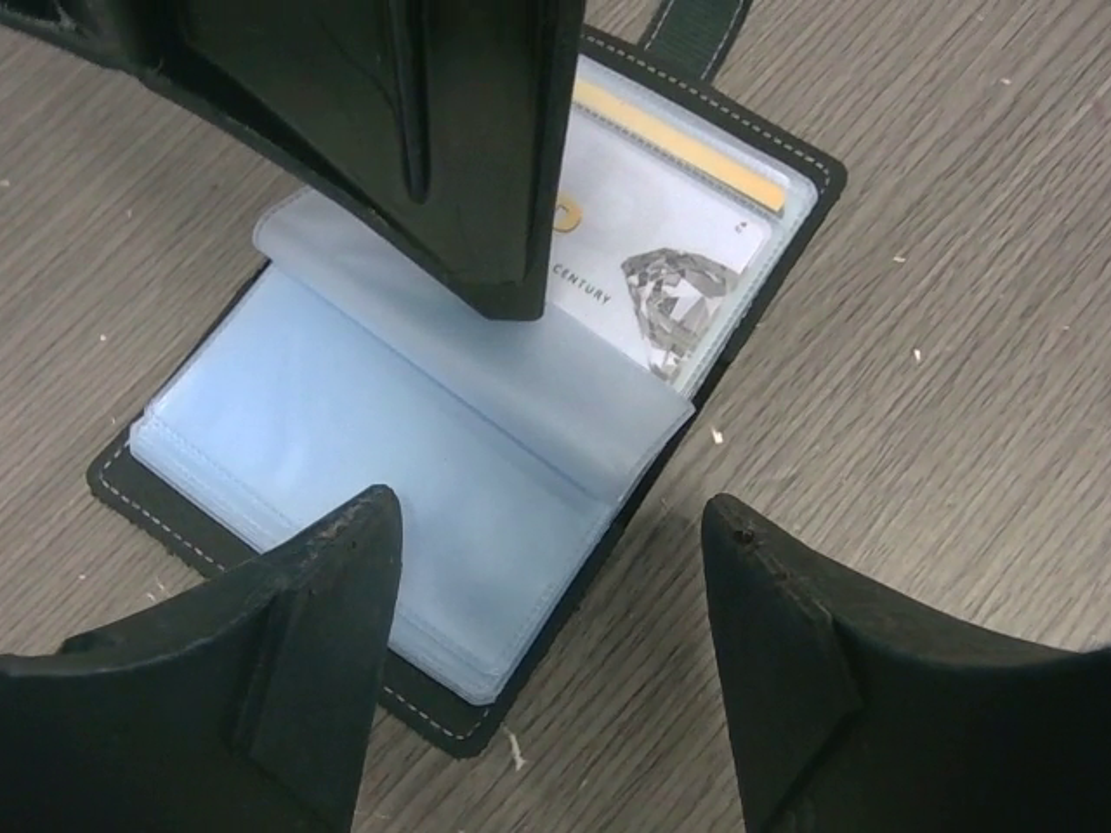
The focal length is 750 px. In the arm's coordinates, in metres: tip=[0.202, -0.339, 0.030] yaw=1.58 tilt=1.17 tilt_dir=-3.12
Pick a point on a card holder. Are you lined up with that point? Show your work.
Card holder: pixel (349, 380)
Spot straight below the gripper: (550, 515)
Error right in the image ≈ -0.044 m
Error up in the image ≈ 0.029 m
Image right, in the arm's axes = (cos(yaw), sin(yaw)) = (cos(1.58), sin(1.58)) = (-0.009, 1.000)
Image up, in the arm's axes = (-sin(yaw), cos(yaw)) = (-1.000, -0.009)
Move = error right × image right + error up × image up = -0.044 × (-0.009, 1.000) + 0.029 × (-1.000, -0.009) = (-0.029, -0.044) m
New position = tip + move = (0.202, -0.339) + (-0.029, -0.044) = (0.173, -0.383) m
Length of the move = √((-0.029)² + (-0.044)²) = 0.053 m
Lined up (within 0.02 m)? 0.053 ≥ 0.02, so no
